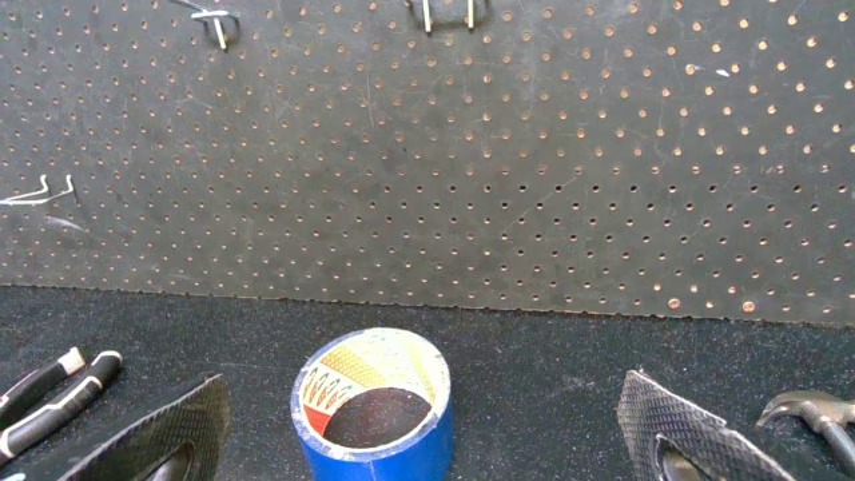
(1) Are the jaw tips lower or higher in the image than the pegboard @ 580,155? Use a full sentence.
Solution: The jaw tips are lower in the image.
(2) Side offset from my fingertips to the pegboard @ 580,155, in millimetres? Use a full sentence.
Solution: To line the gripper up with the pegboard @ 580,155, it needs to move 106 millimetres right.
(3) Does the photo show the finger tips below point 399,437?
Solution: No.
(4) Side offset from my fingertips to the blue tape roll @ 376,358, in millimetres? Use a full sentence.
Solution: To line the gripper up with the blue tape roll @ 376,358, it needs to move 33 millimetres left.
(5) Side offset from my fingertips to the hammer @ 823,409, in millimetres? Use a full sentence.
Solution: To line the gripper up with the hammer @ 823,409, it needs to move 220 millimetres right.
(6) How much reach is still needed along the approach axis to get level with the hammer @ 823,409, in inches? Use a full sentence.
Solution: The remaining forward travel before the fingers are even with the hammer @ 823,409 is 4.0 inches.
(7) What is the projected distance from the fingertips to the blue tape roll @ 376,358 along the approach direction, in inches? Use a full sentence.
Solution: Looking down the gripper's axis, the fingertips are behind the blue tape roll @ 376,358 by 5.2 inches.
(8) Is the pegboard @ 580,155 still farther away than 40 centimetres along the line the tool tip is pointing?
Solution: No.
